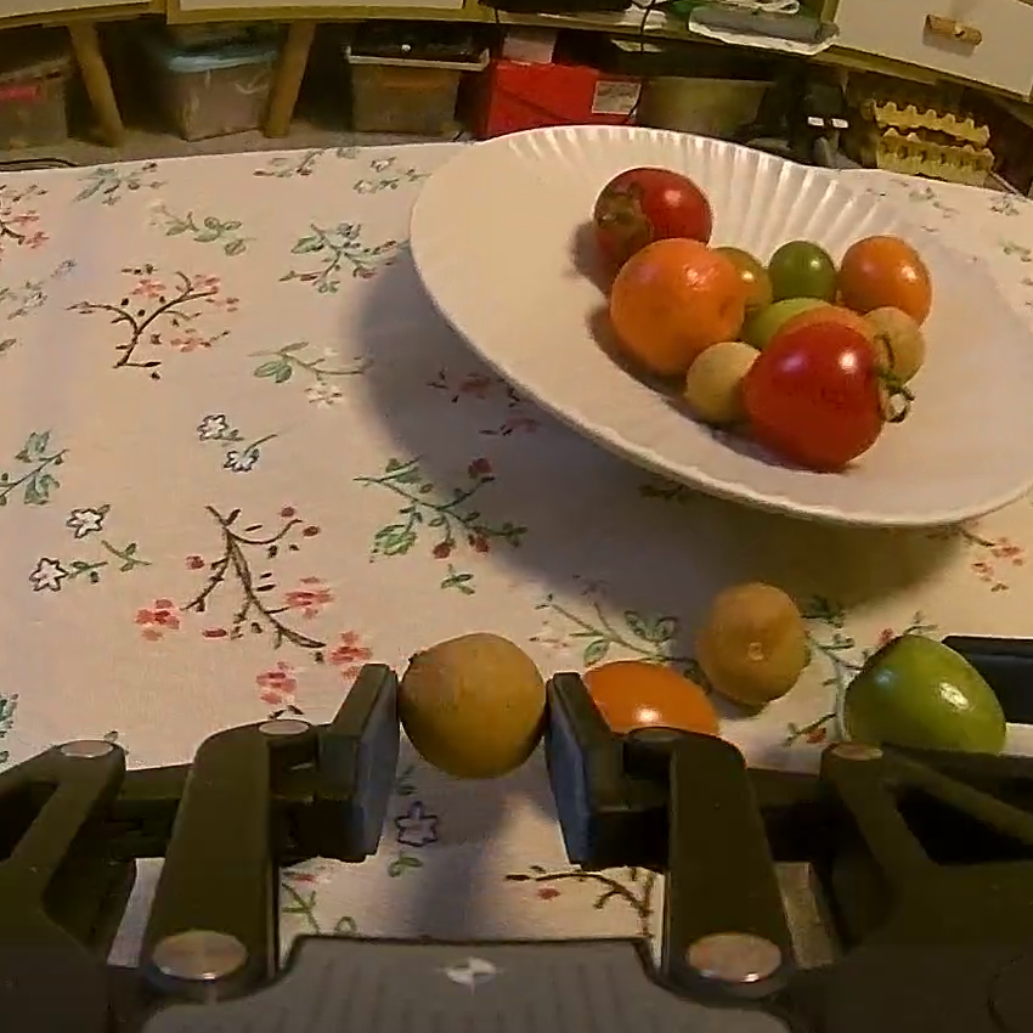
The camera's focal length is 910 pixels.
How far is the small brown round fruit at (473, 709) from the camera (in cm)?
15.6
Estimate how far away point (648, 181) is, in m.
0.28
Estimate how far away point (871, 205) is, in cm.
31.8
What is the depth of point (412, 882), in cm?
16.3
